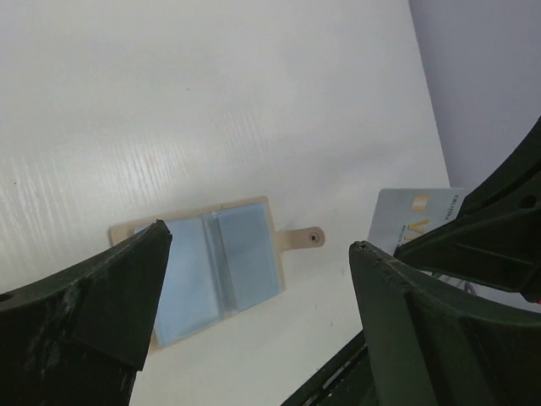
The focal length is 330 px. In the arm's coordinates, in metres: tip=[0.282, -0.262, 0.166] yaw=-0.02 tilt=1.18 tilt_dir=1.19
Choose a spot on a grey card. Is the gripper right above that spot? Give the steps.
Grey card: pixel (407, 213)
Where the gripper would land: (141, 256)
Gap right in the image ≈ 0.101 m
Gap up in the image ≈ 0.023 m
Image right, in the arm's axes = (cos(yaw), sin(yaw)) = (cos(-0.02), sin(-0.02)) = (1.000, -0.020)
Image up, in the arm's axes = (-sin(yaw), cos(yaw)) = (0.020, 1.000)
Move = gap right × image right + gap up × image up = 0.101 × (1.000, -0.020) + 0.023 × (0.020, 1.000) = (0.101, 0.021) m
New position = tip + move = (0.282, -0.262) + (0.101, 0.021) = (0.383, -0.241) m
Length of the move = √(0.101² + 0.021²) = 0.103 m
Lined up (within 0.02 m)? 0.103 ≥ 0.02, so no
